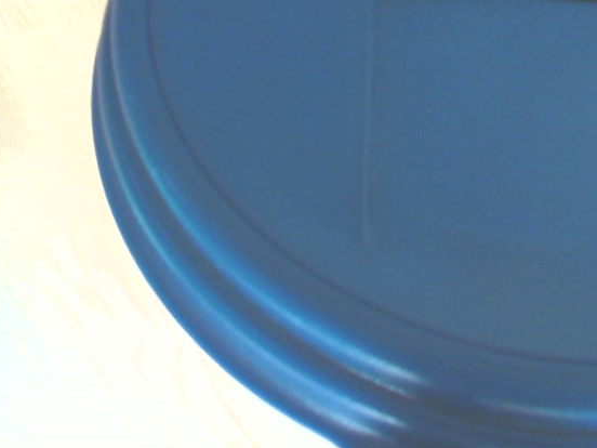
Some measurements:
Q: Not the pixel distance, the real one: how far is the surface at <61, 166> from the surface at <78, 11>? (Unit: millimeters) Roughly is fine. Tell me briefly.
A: About 80 mm, straight-line.
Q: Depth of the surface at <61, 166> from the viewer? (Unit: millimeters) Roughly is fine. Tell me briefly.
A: About 314 mm from the camera.
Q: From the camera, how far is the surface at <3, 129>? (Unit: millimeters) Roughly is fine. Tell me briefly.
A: 298 mm from the camera.
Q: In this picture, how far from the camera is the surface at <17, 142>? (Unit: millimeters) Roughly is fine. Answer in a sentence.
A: I'd say 303 mm.
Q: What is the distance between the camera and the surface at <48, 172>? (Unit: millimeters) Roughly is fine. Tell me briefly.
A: Looks like 316 mm.
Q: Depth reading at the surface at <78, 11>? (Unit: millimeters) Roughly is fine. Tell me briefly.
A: Depth: 264 mm.
